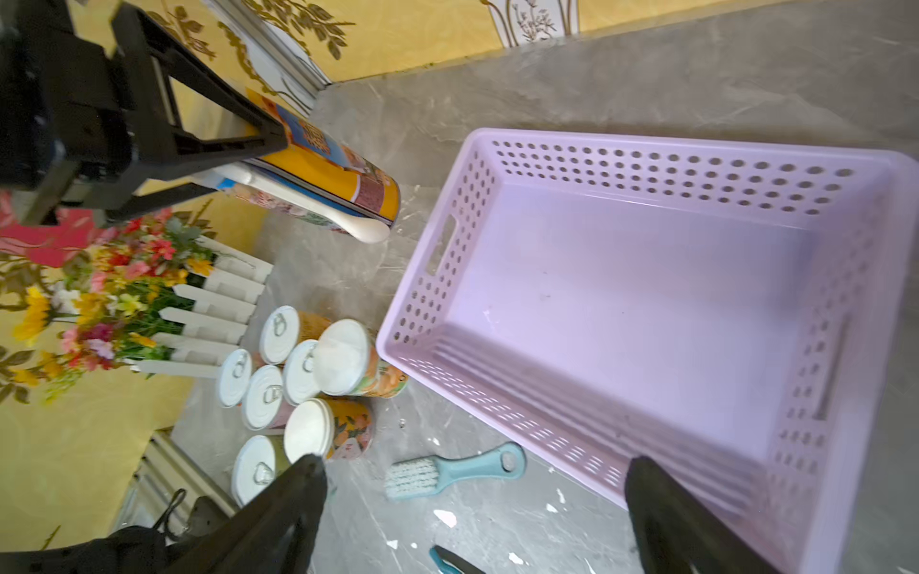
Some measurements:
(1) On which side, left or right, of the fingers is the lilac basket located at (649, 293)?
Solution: From what I can see, right.
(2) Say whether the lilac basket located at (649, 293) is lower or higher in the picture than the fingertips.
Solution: In the picture, the lilac basket located at (649, 293) appears higher than the fingertips.
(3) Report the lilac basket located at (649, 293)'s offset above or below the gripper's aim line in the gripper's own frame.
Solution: The gripper should go 5.5 cm down.
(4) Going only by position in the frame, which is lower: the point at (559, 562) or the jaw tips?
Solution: The point at (559, 562) is lower in the frame.
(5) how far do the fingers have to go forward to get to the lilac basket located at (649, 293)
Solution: 21.4 cm.
